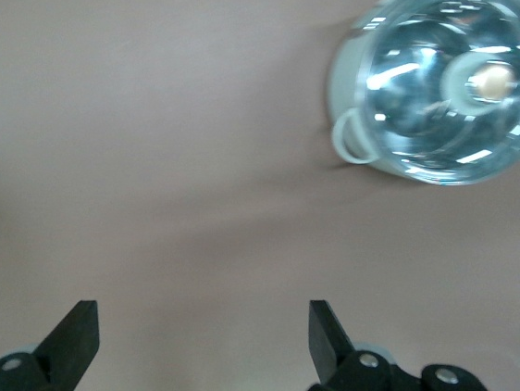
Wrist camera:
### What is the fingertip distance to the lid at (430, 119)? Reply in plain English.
Straight-line range from the fingertips to the lid at (430, 119): 424 millimeters.

